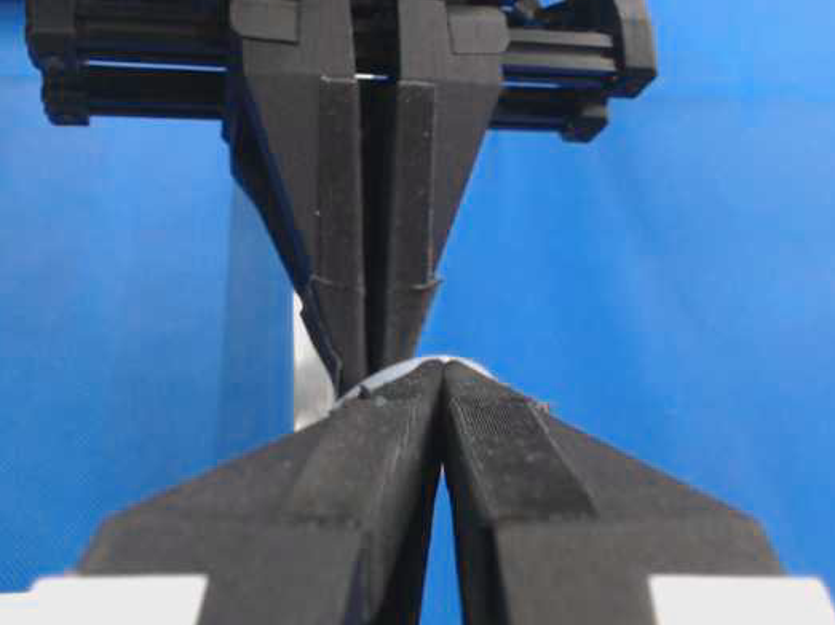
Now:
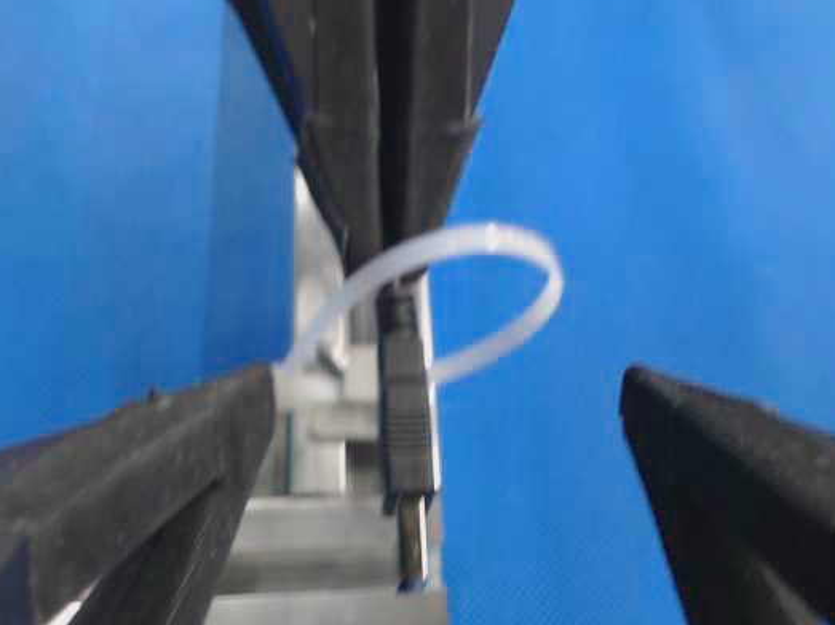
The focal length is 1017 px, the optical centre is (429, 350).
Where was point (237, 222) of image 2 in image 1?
[242, 376]
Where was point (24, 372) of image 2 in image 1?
[68, 494]
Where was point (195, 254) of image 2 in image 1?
[209, 401]
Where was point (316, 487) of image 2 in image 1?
hidden
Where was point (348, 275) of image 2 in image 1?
[340, 396]
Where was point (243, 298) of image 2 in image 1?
[248, 436]
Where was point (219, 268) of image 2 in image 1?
[228, 412]
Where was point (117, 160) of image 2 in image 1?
[144, 327]
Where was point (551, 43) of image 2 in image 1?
[497, 236]
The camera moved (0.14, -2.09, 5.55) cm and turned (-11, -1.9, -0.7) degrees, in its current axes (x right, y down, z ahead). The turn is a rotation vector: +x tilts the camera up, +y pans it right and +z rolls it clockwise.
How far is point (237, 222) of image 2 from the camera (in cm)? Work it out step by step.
Match in image 1: (242, 376)
Lens distortion: small
Corrected for the turn = (242, 376) rotated by (11, 1.9, 0.7) degrees = (275, 177)
Shift in y = 177 − 222 = -45 px
Pixels from centre = 177 − 350 = -173 px
Depth = (focal length × move down − pixels from centre × move ahead) / shift = (1017 × (-2.09) − (-173) × 5.55) / (-45) = (-2125.53 − (-960.15)) / (-45) = -1165.38 / (-45) = 25.9 cm
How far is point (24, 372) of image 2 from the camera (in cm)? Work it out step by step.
Match in image 1: (68, 494)
Lens distortion: small
Corrected for the turn = (68, 494) rotated by (11, 1.9, 0.7) degrees = (108, 293)
Shift in x = 108 − 24 = 84 px
Pixels from centre = 108 − 429 = -321 px
Depth = (focal length × move right − pixels from centre × move ahead) / shift = (1017 × 0.14 − (-321) × 5.55) / 84 = (142.38 − (-1781.55)) / 84 = 1923.93 / 84 = 22.9 cm
